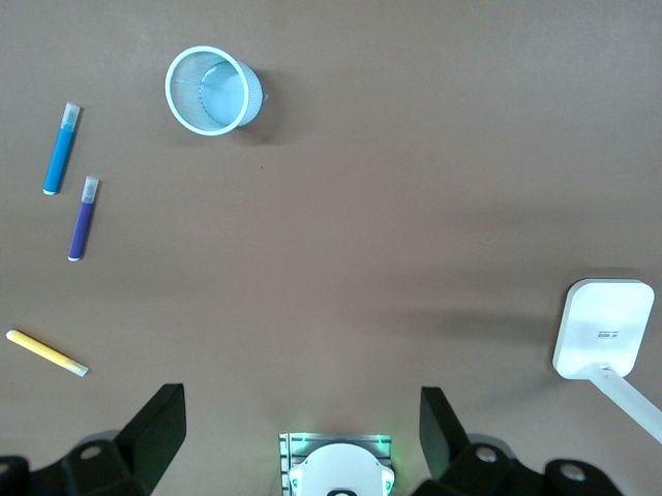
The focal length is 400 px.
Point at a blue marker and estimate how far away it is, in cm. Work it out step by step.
Pixel: (63, 144)
Edge pixels: (49, 194), (73, 103)
Size in the image = √((73 − 49)² + (194 − 103)²) = 94 px
Physical size ≈ 13.1 cm
Depth = focal length × physical size ÷ size in the image = 400 × 13.1 ÷ 94 = 55.7 cm
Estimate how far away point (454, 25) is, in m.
0.484
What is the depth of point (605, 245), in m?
0.570
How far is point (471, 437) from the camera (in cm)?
68.8
